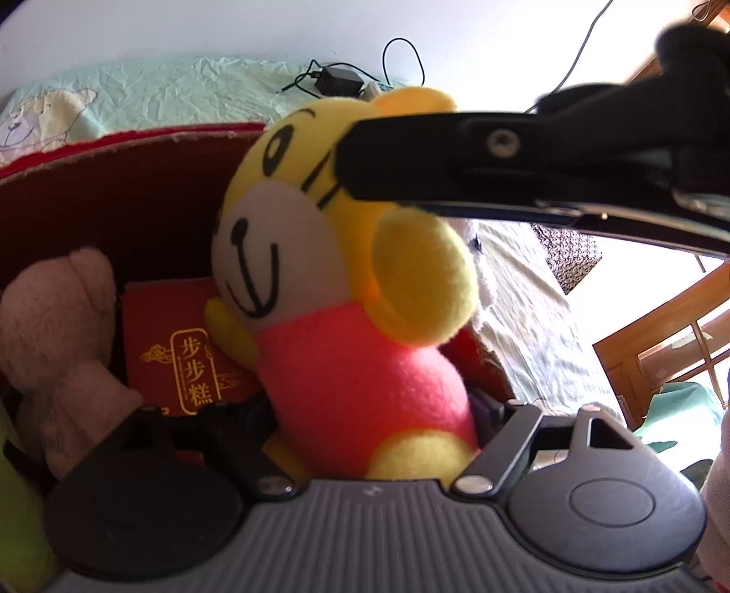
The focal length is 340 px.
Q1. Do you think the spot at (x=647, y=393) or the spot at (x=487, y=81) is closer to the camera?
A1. the spot at (x=487, y=81)

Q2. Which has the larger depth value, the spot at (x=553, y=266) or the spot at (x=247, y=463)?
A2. the spot at (x=553, y=266)

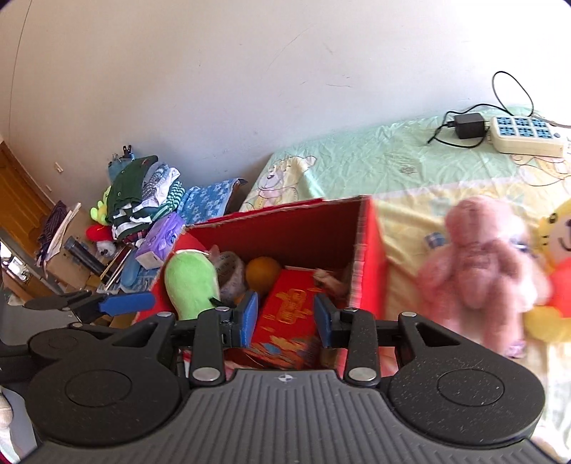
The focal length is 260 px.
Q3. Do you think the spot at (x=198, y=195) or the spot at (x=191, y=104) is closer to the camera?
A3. the spot at (x=191, y=104)

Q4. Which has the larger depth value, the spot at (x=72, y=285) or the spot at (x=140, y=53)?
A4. the spot at (x=72, y=285)

